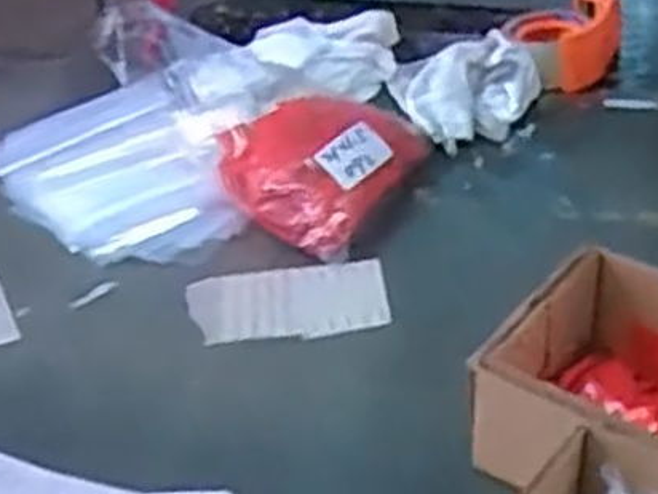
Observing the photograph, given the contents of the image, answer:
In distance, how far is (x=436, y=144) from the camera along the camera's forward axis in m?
1.05

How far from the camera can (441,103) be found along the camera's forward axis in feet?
3.47

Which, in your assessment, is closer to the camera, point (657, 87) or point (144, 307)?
point (144, 307)

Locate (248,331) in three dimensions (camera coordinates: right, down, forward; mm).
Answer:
(-61, 64, 884)

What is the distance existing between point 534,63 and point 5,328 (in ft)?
1.72

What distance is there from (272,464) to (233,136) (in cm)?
31.9

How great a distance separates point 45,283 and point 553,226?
41.2cm

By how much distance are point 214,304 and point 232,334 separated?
0.125 feet

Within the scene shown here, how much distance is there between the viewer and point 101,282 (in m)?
0.94

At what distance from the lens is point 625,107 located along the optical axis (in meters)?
1.13

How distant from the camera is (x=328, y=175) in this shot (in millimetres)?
955

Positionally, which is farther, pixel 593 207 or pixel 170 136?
pixel 170 136

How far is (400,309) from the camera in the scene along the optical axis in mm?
902

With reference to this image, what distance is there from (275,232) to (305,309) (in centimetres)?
7.5

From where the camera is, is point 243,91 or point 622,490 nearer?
point 622,490

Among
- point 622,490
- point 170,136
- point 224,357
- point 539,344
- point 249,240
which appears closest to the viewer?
point 622,490

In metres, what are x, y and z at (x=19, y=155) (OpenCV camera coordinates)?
(-0.279, -0.082, 1.074)

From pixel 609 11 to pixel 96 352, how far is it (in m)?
0.59

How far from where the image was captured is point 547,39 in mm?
1105

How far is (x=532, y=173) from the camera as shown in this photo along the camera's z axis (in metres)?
1.00

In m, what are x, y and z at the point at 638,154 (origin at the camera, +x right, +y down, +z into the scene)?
(0.263, -0.079, 0.984)

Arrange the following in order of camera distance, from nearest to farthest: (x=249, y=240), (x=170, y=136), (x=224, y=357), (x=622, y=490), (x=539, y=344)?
(x=622, y=490) < (x=539, y=344) < (x=224, y=357) < (x=249, y=240) < (x=170, y=136)

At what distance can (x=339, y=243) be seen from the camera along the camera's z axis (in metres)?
0.93
